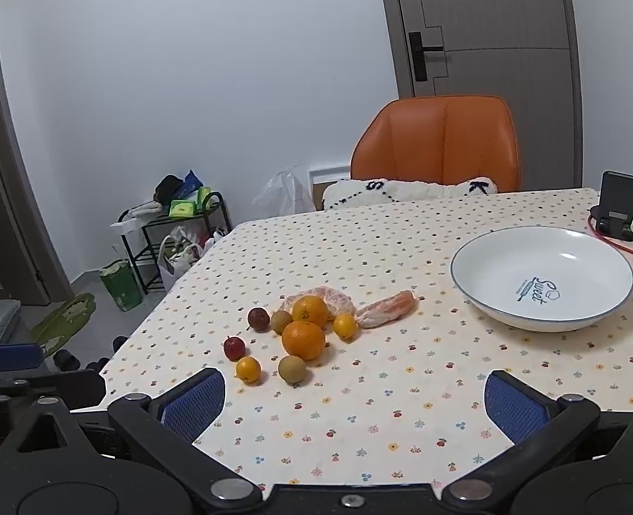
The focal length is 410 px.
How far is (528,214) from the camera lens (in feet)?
1.94

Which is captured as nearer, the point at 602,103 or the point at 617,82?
the point at 617,82

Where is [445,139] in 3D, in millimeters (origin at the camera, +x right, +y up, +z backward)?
(334, 313, -1004)

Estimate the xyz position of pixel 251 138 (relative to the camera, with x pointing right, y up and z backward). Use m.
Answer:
(-0.343, 0.613, -2.028)

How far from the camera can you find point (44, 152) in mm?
2330

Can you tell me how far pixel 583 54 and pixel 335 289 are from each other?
1773mm

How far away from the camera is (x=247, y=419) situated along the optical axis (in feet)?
1.12

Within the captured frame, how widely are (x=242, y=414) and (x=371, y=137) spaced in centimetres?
90.3

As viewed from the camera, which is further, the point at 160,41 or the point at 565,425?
the point at 160,41

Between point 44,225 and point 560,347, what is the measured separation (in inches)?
118.76

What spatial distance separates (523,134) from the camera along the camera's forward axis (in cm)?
170.2

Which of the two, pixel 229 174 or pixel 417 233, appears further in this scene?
pixel 229 174

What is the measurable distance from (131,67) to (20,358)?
88.07 inches

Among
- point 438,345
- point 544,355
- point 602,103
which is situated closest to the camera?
point 544,355

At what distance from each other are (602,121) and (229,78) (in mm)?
1761

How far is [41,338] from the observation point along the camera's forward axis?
7.149ft

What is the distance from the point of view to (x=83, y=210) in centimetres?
247.6

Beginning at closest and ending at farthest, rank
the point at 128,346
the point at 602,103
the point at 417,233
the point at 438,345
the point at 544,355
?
the point at 544,355 < the point at 438,345 < the point at 128,346 < the point at 417,233 < the point at 602,103

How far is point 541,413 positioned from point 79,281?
3167 millimetres

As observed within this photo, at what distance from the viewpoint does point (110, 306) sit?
7.699 feet

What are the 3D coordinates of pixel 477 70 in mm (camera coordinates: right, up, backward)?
(716, 870, -1624)

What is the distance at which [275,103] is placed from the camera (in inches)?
75.61

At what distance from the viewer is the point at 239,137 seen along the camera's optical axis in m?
2.04
